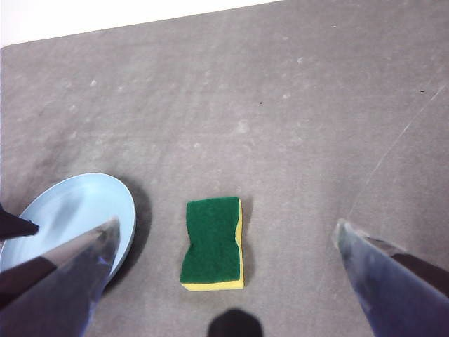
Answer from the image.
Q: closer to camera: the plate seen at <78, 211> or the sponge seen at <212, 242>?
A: the sponge
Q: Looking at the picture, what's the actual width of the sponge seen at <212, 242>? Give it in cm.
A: 6.1 cm
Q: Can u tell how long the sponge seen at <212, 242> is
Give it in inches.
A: 4.1 in
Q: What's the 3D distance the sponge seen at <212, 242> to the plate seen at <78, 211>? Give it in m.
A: 0.229 m
